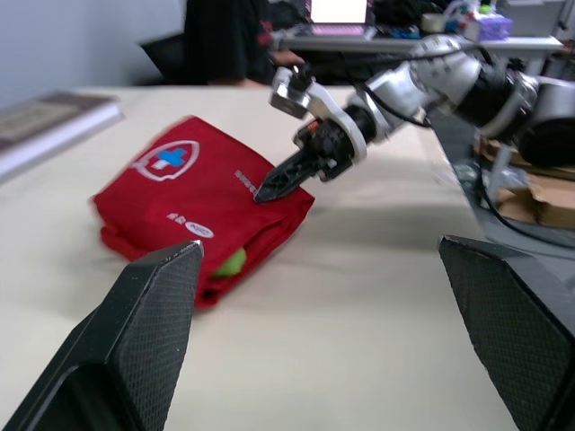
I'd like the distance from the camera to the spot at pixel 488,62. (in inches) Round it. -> approximately 13 in
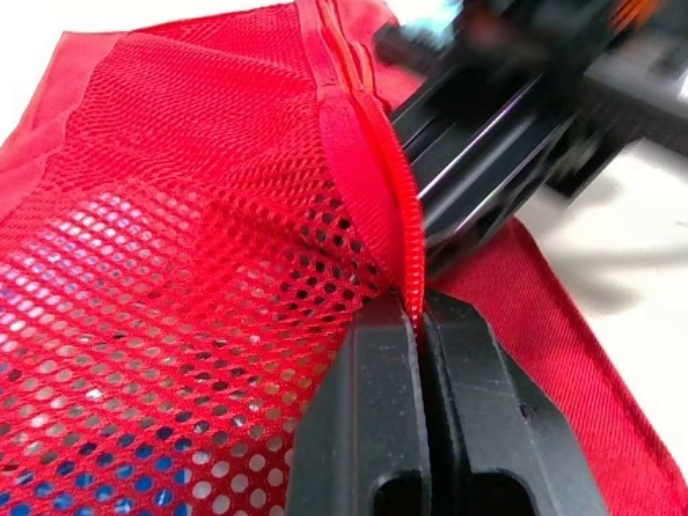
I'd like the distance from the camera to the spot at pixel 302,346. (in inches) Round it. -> approximately 4 in
